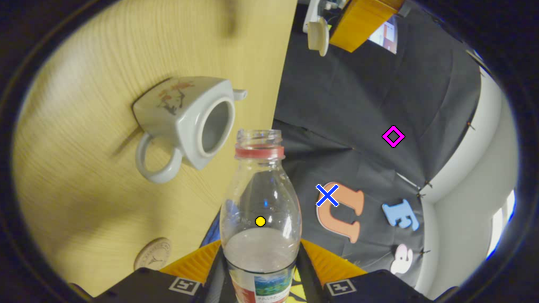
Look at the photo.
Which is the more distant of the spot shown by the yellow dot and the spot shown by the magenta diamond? The spot shown by the magenta diamond.
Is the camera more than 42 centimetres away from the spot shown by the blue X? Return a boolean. True
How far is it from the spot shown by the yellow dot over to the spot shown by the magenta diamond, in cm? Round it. ~133 centimetres.
